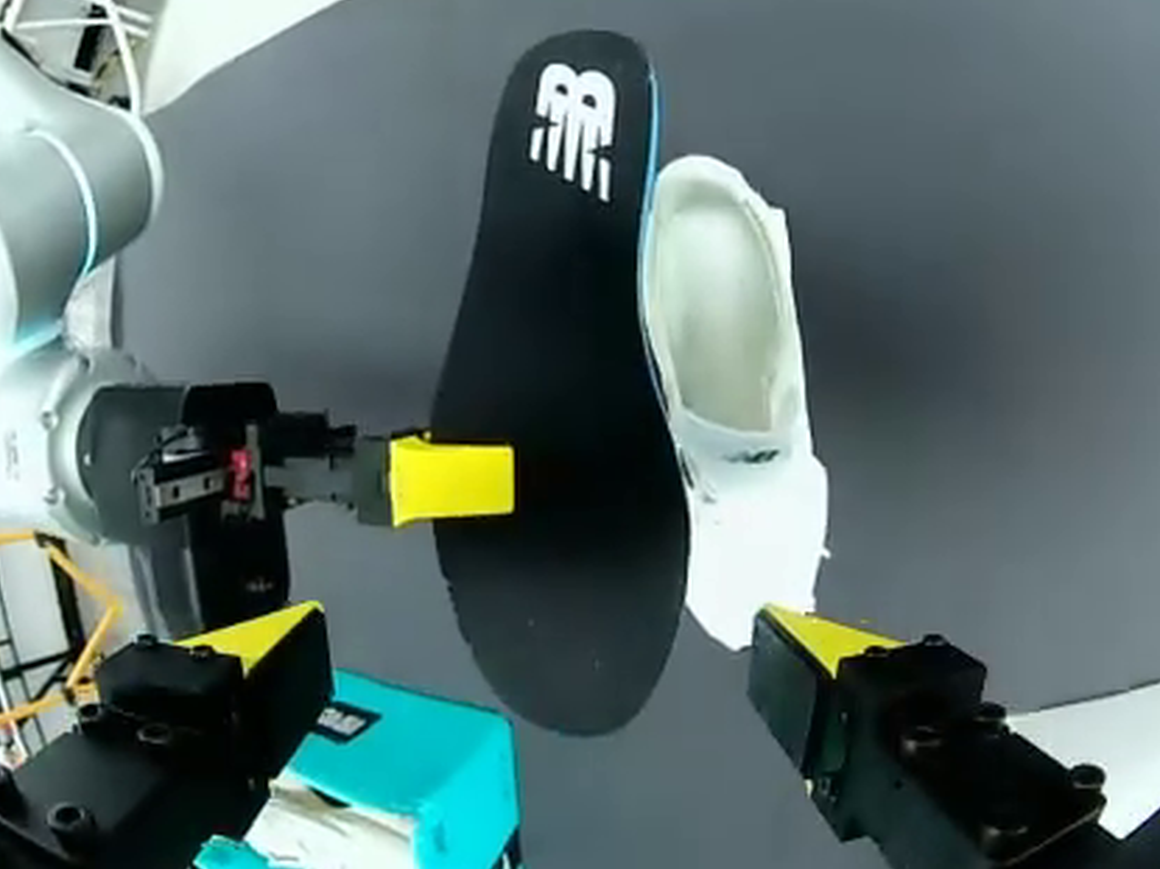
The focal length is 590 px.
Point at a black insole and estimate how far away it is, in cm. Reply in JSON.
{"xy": [568, 585], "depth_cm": 18.8}
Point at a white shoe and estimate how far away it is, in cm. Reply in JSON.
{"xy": [719, 300], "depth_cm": 30.8}
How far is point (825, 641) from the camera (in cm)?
7.8
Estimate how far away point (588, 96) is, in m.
0.195
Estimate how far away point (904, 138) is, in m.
0.324
